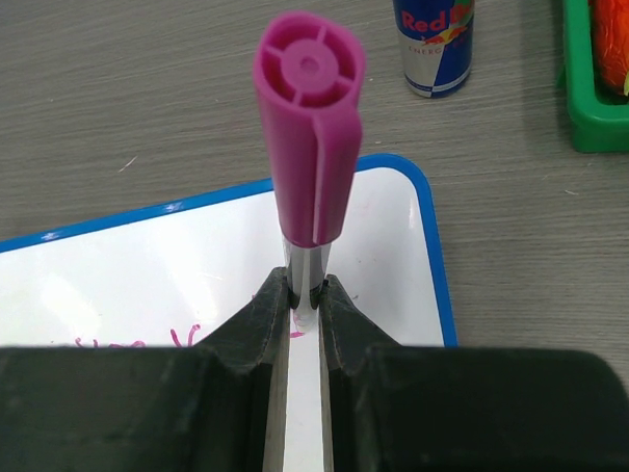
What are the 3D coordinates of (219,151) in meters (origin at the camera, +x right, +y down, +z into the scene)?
(-0.088, -0.079, 0.380)

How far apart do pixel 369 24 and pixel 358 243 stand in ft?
0.911

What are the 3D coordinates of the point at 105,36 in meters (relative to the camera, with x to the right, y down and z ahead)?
(-0.256, -0.244, 0.491)

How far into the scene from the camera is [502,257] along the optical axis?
0.906 feet

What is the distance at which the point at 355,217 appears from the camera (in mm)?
179

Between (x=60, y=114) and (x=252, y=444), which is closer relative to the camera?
(x=252, y=444)

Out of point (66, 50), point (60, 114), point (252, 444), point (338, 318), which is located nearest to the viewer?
point (252, 444)

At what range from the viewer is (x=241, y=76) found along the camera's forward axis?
15.78 inches

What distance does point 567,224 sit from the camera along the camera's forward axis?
0.885ft

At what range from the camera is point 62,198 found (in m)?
0.424

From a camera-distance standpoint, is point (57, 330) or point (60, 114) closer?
point (57, 330)

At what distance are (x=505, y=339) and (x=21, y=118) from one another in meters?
0.574

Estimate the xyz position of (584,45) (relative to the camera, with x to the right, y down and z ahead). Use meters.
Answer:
(0.161, -0.114, 0.240)

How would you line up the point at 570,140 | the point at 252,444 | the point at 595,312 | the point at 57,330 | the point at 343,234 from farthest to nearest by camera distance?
the point at 570,140, the point at 595,312, the point at 57,330, the point at 343,234, the point at 252,444

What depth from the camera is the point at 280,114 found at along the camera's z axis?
1.91 inches

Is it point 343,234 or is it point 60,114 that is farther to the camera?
point 60,114

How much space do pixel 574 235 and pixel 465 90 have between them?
0.138m

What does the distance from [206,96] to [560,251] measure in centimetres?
34.1

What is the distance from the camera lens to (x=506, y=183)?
29.0 cm

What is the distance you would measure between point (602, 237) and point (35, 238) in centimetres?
33.3

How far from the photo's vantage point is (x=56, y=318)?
0.709 ft

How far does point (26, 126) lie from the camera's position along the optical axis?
0.482 m

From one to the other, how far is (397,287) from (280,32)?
0.148 metres
